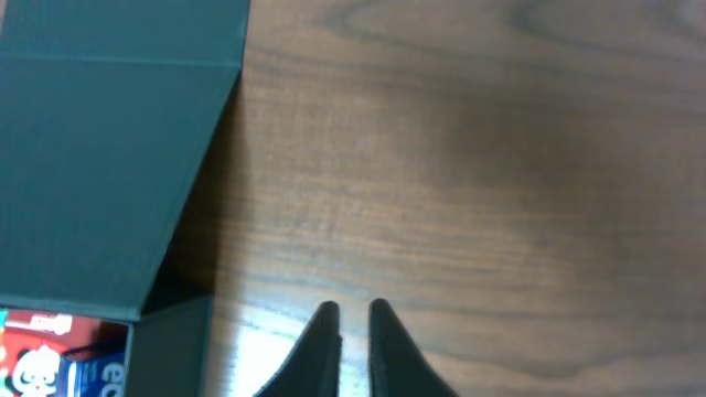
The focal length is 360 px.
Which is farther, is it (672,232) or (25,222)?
(672,232)

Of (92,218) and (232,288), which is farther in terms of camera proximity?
(232,288)

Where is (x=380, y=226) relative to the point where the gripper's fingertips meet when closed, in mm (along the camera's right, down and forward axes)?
(21, -15, 152)

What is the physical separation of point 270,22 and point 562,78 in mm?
214

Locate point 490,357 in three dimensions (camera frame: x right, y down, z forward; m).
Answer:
(0.092, 0.105, 0.233)

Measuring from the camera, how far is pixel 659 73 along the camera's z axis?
0.24 m

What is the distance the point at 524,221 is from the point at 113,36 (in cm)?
33.6

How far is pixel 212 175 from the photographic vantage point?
0.853 feet

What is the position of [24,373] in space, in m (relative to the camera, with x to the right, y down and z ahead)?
(-0.188, 0.102, 0.206)

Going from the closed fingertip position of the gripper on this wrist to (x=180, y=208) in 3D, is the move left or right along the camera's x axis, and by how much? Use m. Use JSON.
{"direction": "left", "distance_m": 0.095}

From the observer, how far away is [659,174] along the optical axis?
0.773 ft

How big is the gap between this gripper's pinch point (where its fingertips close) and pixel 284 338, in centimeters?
16.8

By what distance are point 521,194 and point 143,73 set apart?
28.6cm

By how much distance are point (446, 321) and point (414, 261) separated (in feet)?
0.14

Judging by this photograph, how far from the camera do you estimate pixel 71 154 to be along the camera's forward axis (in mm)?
224

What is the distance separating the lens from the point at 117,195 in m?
0.21

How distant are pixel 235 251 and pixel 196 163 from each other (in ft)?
0.23

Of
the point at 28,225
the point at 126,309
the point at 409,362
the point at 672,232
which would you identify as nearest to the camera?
the point at 409,362

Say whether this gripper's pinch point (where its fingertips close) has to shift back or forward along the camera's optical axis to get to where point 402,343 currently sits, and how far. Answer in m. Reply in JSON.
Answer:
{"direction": "back", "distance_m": 0.022}

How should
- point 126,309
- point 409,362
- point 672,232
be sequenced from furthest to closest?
point 672,232 > point 126,309 > point 409,362

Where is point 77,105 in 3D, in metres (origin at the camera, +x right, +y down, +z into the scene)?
(-0.191, -0.064, 0.249)

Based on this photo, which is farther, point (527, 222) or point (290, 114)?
point (290, 114)

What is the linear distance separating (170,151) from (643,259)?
1.025 ft

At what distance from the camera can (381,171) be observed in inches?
9.86

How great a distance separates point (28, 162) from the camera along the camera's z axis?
222 mm

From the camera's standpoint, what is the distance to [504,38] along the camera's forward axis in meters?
0.25

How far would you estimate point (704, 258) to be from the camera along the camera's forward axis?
229 millimetres
